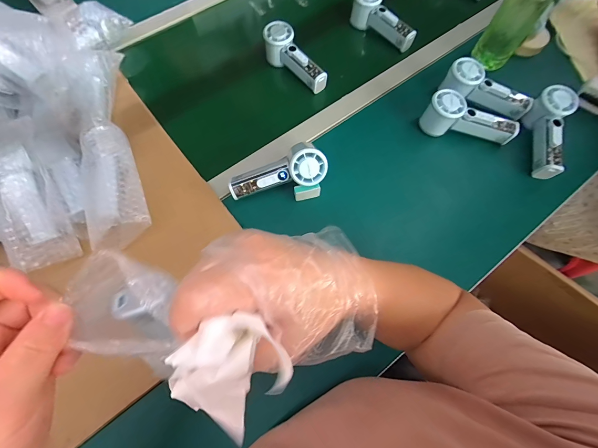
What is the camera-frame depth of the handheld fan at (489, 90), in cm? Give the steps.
Edges: (448, 71), (532, 106)
Physical size parallel to the image plane: about 16.5 cm
Size in pixels = sqrt((532 - 448)^2 + (106 - 71)^2) = 91 px
Focal length: about 290 px
Distance from the camera = focal length * physical size / size in pixels = 290 * 16.5 / 91 = 52.6 cm
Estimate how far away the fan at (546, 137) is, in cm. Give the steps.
Edges: (556, 84), (534, 178)
Physical size parallel to the image plane: about 16.5 cm
Size in pixels = sqrt((556 - 534)^2 + (178 - 84)^2) = 97 px
Distance from the camera = focal length * physical size / size in pixels = 290 * 16.5 / 97 = 49.3 cm
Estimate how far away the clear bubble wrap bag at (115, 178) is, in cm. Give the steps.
Edges: (102, 123), (123, 249)
Physical size parallel to the image plane: about 19.2 cm
Size in pixels = sqrt((123 - 102)^2 + (249 - 123)^2) = 128 px
Distance from the camera = focal length * physical size / size in pixels = 290 * 19.2 / 128 = 43.5 cm
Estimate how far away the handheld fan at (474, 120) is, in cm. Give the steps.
Edges: (431, 98), (513, 139)
Physical size parallel to the image plane: about 15.6 cm
Size in pixels = sqrt((513 - 431)^2 + (139 - 98)^2) = 92 px
Distance from the camera = focal length * physical size / size in pixels = 290 * 15.6 / 92 = 49.2 cm
